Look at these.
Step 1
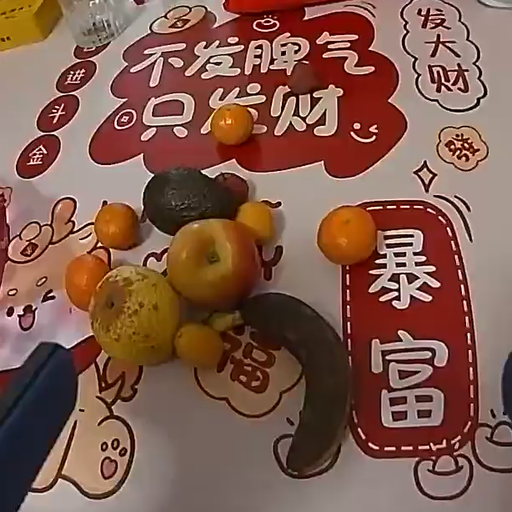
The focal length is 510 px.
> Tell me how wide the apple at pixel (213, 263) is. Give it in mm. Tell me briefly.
Looks like 67 millimeters.
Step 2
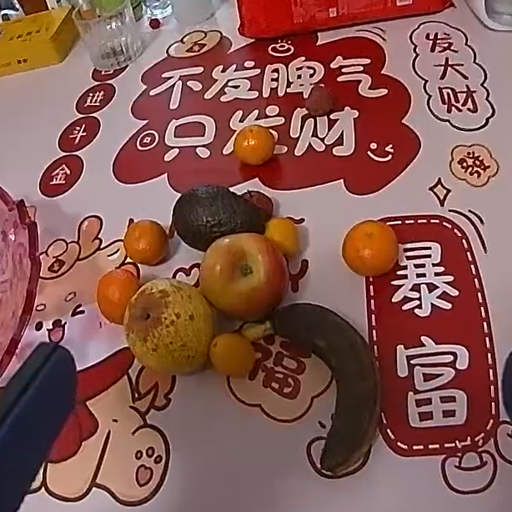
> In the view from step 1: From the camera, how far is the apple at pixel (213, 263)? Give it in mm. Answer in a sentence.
I'd say 356 millimeters.
